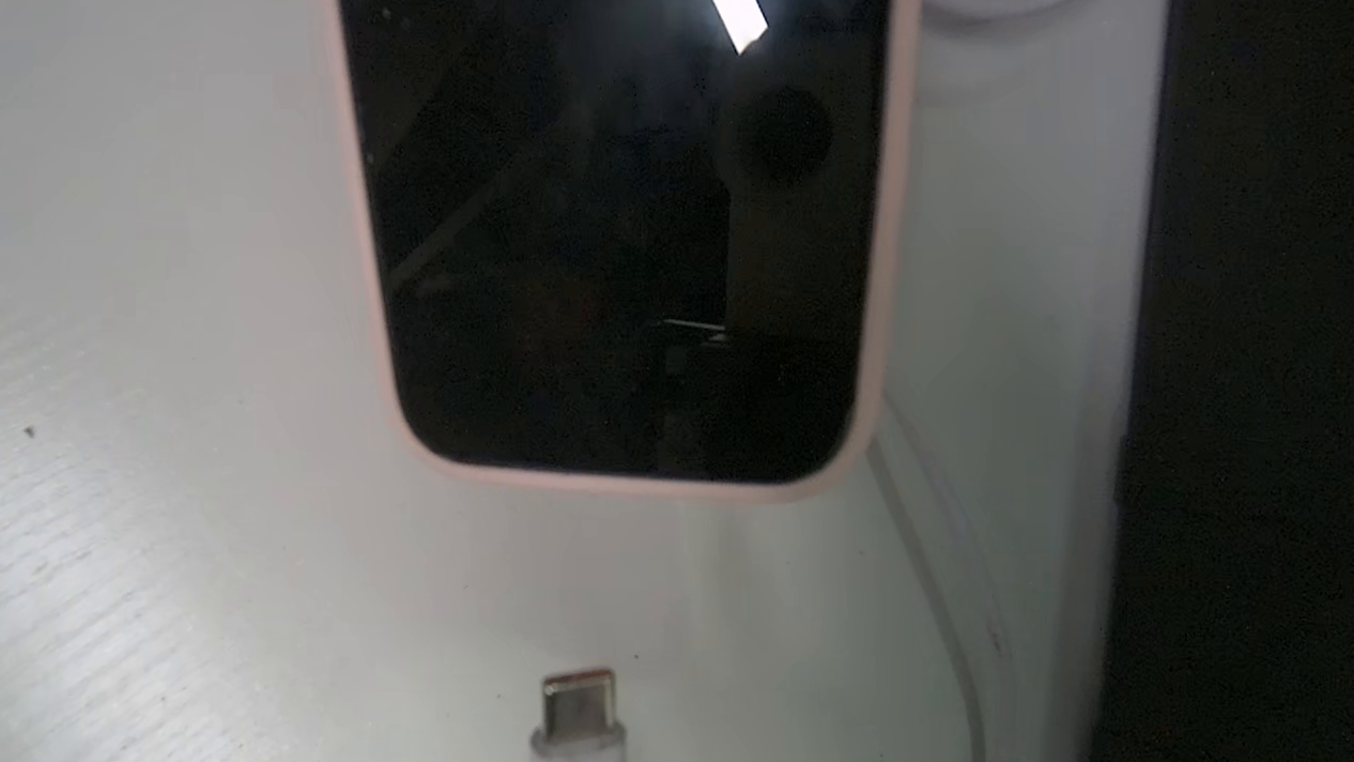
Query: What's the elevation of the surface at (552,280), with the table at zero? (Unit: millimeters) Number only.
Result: 67
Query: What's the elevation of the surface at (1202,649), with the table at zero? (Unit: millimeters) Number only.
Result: 32
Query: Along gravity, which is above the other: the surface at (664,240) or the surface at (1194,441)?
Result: surface at (664,240)
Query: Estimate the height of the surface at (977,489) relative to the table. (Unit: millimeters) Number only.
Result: 0
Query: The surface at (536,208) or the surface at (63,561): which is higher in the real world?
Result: surface at (536,208)
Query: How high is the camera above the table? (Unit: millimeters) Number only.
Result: 159
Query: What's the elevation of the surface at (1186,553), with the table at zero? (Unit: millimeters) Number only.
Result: 26
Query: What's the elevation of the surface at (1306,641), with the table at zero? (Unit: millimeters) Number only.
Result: 53
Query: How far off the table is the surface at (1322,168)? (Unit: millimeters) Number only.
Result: 44
